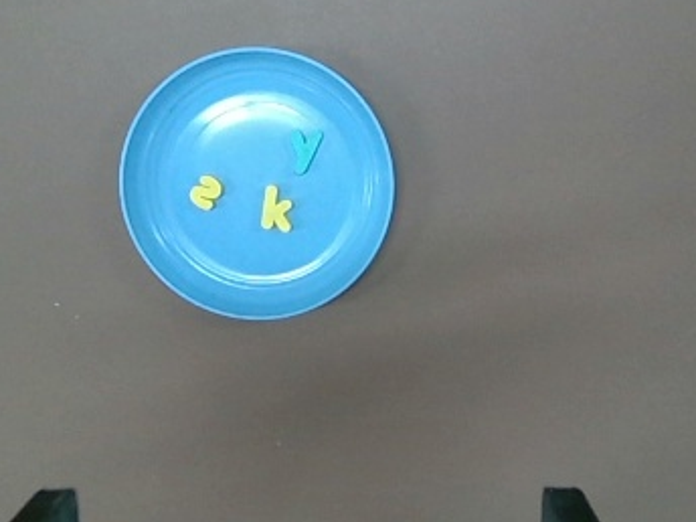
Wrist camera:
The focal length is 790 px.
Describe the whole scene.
A shiny blue plate lies on a plain grey-brown surface, seen from above. On it are two yellow letter-shaped pieces and one teal piece shaped like a y. Two dark gripper tips show at the bottom corners of the view.

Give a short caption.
Small letters on a blue plate

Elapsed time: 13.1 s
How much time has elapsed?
13.1 s

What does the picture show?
A round blue plate holding three small letter-shaped pieces sits on a plain grey-brown surface.

depth from camera for the blue plate at <195, 266>
Give it in centimeters. Format: JSON
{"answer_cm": 58.9}

